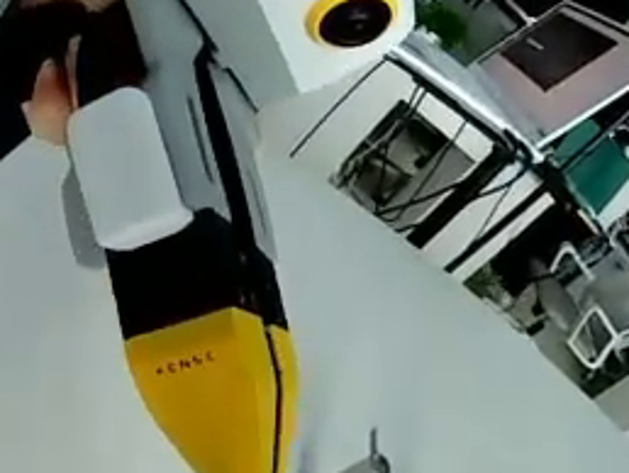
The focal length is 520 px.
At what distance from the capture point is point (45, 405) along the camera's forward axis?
0.671 feet

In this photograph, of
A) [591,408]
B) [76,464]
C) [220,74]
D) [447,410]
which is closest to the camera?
[220,74]

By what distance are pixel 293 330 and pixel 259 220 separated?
213 mm

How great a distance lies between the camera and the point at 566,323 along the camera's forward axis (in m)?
2.23

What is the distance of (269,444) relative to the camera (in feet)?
0.32

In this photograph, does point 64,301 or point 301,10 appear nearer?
point 301,10

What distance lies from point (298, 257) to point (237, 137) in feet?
0.89

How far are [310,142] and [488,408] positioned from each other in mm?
1741

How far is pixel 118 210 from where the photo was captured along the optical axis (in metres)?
0.10

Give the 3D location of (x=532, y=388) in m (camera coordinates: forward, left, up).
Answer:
(0.582, -0.277, -0.173)

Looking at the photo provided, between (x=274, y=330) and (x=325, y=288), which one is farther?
(x=325, y=288)

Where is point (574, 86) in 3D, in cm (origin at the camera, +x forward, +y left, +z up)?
(60.5, -34.7, 21.2)

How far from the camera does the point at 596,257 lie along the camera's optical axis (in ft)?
11.30

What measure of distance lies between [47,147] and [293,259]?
0.21 m

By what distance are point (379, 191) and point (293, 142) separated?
695mm

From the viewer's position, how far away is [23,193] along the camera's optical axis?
0.29 m

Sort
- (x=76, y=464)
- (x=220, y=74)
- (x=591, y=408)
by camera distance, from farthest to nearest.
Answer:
(x=591, y=408), (x=76, y=464), (x=220, y=74)

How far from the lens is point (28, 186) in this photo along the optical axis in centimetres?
29.4

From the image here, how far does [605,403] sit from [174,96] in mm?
3634

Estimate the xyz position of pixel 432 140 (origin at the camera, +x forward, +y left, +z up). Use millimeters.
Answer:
(2530, -599, 496)

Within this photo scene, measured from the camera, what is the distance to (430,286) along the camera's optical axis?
560mm

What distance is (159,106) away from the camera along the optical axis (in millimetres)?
100

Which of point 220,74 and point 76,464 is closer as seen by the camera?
point 220,74
